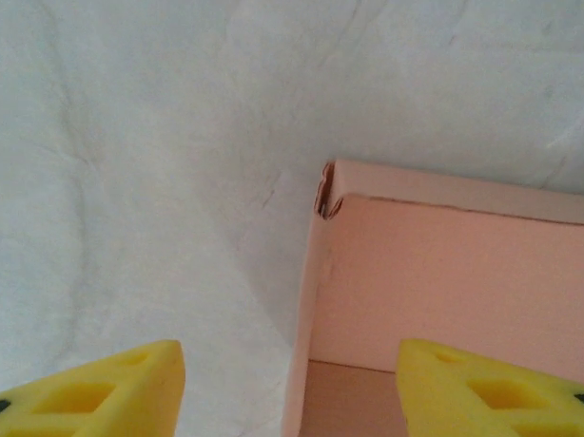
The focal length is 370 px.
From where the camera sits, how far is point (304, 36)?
0.381 ft

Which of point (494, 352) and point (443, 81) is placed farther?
point (494, 352)

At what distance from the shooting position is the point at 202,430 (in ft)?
0.699

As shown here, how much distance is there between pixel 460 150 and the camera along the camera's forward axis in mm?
129

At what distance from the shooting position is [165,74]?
125mm

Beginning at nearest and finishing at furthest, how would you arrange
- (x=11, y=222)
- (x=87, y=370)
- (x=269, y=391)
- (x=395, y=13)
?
(x=87, y=370) → (x=395, y=13) → (x=11, y=222) → (x=269, y=391)

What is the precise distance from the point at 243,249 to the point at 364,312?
0.060m

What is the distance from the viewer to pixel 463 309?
0.522 feet

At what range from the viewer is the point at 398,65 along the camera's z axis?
0.118 m

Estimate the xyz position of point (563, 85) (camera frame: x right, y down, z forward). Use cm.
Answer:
(8.5, -4.2, 11.7)

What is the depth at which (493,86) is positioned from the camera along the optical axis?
0.390ft

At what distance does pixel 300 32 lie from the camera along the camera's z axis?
116 mm

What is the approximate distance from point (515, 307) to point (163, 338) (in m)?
0.161

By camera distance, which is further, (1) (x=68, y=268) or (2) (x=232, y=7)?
(1) (x=68, y=268)

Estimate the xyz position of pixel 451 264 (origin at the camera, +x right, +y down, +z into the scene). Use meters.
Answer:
(0.064, 0.018, 0.150)

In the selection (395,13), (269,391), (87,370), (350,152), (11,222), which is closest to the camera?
(87,370)

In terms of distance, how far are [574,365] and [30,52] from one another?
252 mm

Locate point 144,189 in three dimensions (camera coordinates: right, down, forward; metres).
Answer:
(-0.058, -0.011, 0.145)

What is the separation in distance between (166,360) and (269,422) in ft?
0.484

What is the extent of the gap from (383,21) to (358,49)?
0.035 feet

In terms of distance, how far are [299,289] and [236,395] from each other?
80 mm

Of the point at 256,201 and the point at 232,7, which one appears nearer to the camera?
the point at 232,7

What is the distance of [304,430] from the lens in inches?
5.85
